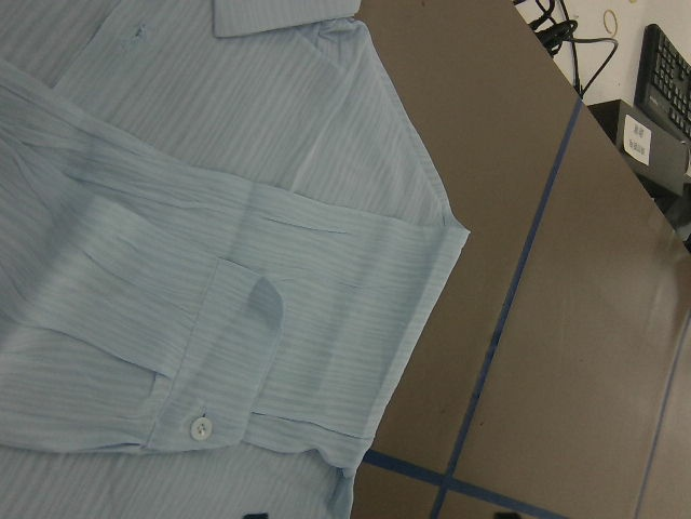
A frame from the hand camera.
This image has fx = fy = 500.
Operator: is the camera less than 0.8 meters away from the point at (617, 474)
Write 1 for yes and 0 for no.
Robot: 1
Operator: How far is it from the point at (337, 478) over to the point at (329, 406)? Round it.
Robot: Approximately 0.06 meters
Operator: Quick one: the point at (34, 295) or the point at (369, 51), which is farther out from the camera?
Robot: The point at (369, 51)
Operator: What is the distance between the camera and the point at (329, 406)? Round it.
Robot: Approximately 0.33 meters
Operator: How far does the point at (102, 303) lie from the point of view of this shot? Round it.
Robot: Approximately 0.25 meters
